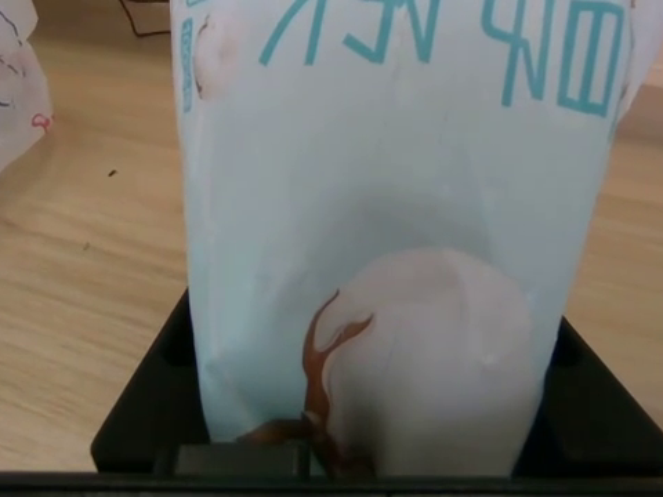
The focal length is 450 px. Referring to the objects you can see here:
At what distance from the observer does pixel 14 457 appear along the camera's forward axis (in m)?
0.144

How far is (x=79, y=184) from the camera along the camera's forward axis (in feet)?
0.832

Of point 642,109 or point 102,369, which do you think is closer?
point 102,369

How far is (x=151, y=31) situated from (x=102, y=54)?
66 millimetres

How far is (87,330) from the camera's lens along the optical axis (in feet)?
0.597

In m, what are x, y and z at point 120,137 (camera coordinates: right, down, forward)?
(-0.138, -0.073, 0.292)

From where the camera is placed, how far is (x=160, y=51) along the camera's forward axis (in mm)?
395

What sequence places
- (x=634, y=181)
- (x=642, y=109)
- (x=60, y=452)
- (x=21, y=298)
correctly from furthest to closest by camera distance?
(x=642, y=109), (x=634, y=181), (x=21, y=298), (x=60, y=452)

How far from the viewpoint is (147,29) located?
43.0 centimetres

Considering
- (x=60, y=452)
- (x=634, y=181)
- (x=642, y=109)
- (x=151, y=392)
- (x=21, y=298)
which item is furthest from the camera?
(x=642, y=109)

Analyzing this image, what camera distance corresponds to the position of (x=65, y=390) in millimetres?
163

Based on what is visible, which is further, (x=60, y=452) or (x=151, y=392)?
(x=60, y=452)

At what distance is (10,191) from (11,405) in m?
0.138

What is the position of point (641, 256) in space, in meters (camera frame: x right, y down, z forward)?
(0.164, 0.004, 0.242)

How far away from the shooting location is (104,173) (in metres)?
0.262

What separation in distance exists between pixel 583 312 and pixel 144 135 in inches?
10.83

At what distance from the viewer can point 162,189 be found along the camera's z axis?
10.04 inches

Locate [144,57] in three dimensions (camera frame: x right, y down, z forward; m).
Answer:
(-0.162, -0.165, 0.385)

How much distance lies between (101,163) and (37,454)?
0.582ft

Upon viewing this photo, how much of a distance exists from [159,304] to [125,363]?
0.100 feet

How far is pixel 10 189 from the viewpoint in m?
0.244

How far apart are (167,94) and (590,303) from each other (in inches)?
12.24
